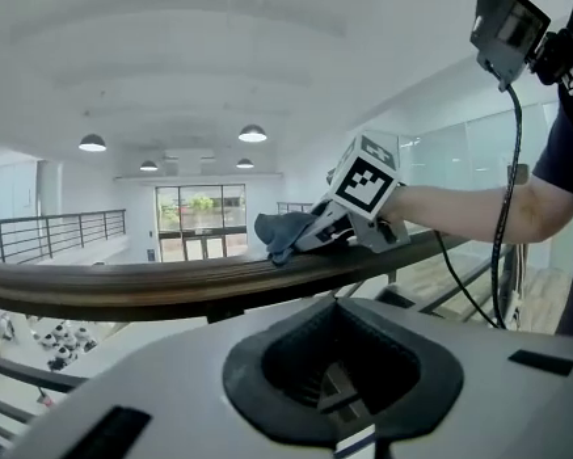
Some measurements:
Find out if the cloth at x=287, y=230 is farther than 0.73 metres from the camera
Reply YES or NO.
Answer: NO.
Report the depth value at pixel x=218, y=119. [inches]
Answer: 163.1 inches.
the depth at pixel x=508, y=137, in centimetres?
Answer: 148.1 centimetres.
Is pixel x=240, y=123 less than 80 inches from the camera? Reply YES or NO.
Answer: NO.
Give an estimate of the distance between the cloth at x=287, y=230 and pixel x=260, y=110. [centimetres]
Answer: 448.6 centimetres.
